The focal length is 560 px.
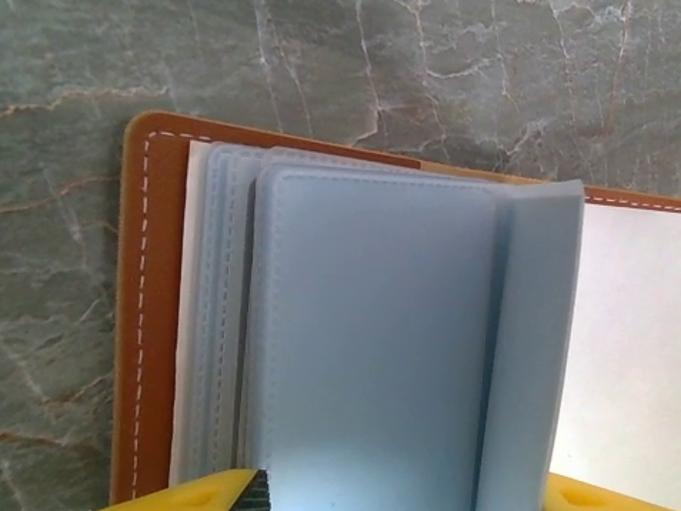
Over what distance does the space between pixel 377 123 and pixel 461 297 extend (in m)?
0.042

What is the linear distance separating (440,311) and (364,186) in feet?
0.082

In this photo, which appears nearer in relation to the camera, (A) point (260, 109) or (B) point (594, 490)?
(B) point (594, 490)

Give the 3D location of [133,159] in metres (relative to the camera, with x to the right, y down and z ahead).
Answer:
(-0.032, -0.015, 0.091)

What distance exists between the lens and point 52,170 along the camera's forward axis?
3.48 inches

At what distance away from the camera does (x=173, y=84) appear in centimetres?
9.5

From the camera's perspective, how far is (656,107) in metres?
0.166

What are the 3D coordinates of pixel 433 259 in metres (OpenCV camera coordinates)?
(0.016, 0.001, 0.093)

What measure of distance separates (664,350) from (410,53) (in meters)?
0.089

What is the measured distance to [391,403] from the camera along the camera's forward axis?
9.4 centimetres

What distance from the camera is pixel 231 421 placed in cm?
9.7

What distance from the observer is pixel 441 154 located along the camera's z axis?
0.126m

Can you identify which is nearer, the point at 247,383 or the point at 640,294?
the point at 247,383

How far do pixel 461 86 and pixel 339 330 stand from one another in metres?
0.067

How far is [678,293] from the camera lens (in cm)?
12.4

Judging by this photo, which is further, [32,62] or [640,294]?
[640,294]

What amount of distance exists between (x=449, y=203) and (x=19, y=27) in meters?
0.068

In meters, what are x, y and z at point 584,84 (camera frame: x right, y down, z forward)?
(0.065, -0.045, 0.147)

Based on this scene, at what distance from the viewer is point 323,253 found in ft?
0.288

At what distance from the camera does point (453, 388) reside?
0.097 meters
